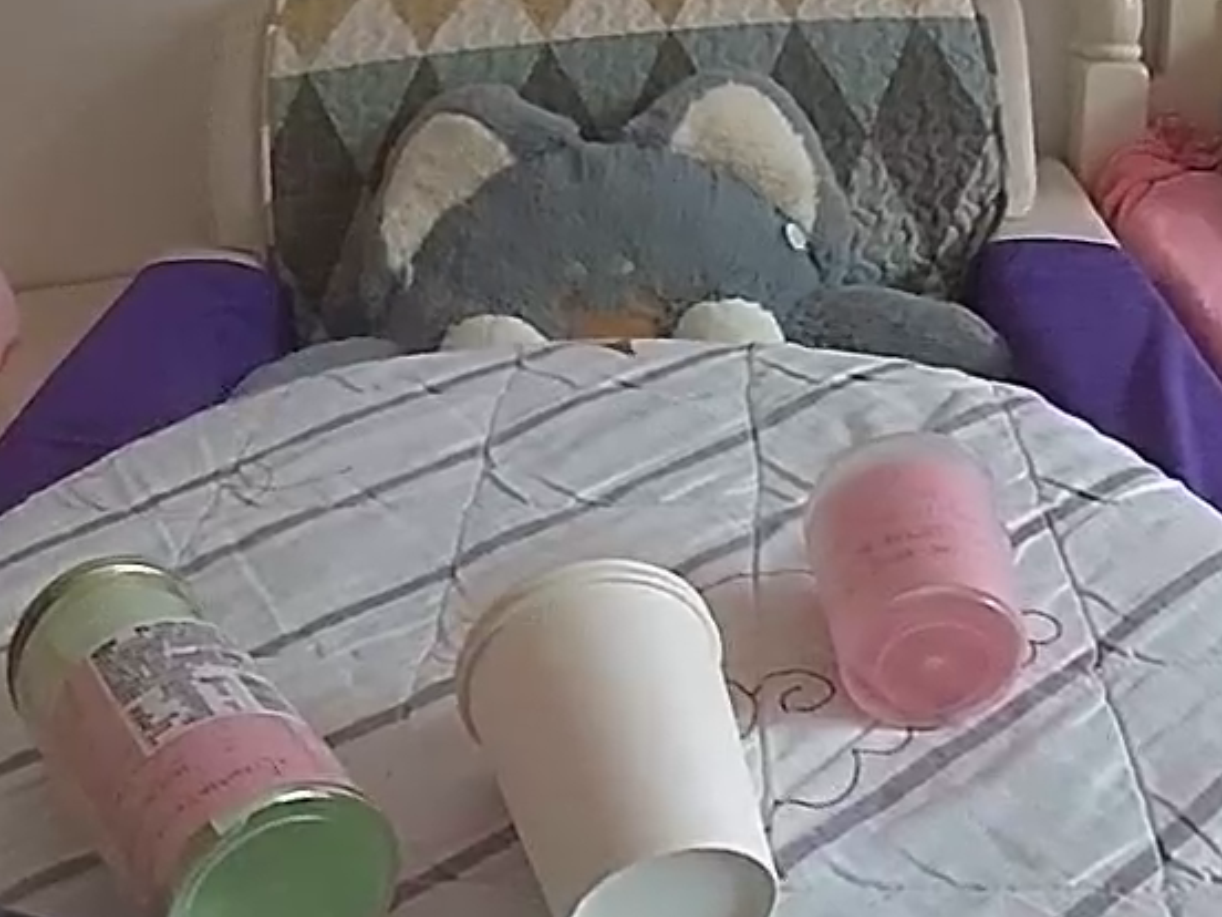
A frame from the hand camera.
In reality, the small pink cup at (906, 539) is 0.06 m wide.
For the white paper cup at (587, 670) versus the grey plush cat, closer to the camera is the white paper cup.
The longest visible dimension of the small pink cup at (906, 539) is 0.09 m.
